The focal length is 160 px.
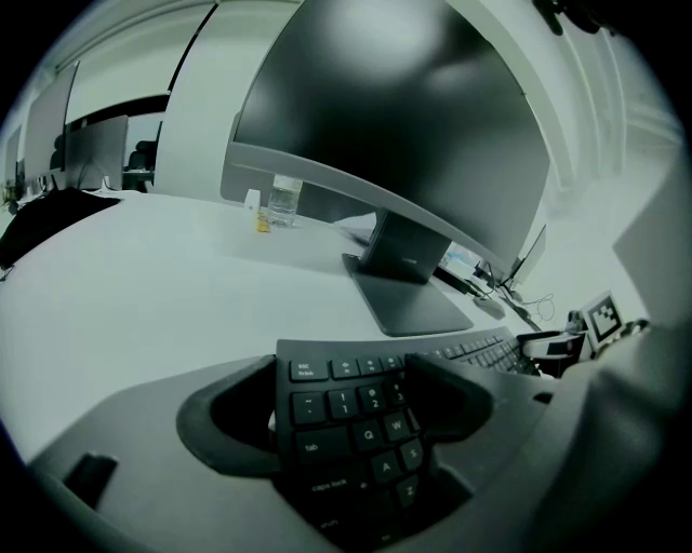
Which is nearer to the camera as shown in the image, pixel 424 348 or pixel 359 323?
pixel 424 348

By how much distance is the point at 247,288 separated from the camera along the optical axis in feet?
0.52

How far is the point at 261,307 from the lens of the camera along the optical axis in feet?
0.47

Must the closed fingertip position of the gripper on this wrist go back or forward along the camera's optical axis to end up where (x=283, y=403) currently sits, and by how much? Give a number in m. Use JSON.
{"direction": "back", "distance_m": 0.041}

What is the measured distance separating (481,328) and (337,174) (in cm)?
36.3

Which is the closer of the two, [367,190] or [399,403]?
[399,403]

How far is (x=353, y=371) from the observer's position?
0.09 meters

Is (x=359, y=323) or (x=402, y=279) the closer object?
(x=359, y=323)

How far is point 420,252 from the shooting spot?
28.0 centimetres

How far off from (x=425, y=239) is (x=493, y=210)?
0.395ft

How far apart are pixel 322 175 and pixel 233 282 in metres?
0.14

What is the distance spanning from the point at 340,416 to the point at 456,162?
0.24 m

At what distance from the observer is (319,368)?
3.54 inches

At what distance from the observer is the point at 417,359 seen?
0.271 feet

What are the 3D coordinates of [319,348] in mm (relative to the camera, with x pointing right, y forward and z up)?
(-17, 101, -47)

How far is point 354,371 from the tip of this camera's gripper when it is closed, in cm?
1.8

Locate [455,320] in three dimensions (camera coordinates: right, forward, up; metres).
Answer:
(0.179, 0.235, -0.073)

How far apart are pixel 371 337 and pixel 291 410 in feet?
0.34

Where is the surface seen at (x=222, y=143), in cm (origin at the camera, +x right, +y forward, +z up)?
(-37.4, 33.8, 40.1)

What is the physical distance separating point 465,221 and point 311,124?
20.8 cm

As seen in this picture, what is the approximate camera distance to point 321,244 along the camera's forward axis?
0.34m

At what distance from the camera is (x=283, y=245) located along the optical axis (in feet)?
0.91

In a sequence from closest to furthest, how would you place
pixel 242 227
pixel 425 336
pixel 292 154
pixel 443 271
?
pixel 292 154
pixel 425 336
pixel 242 227
pixel 443 271

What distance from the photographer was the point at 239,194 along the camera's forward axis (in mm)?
374

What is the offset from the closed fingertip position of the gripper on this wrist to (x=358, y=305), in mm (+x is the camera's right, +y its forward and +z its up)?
(7, 88, 17)

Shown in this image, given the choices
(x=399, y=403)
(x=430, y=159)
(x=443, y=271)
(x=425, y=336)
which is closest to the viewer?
(x=399, y=403)

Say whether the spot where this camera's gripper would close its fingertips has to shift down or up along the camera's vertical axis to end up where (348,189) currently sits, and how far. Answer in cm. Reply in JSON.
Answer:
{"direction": "up", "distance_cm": 12.6}
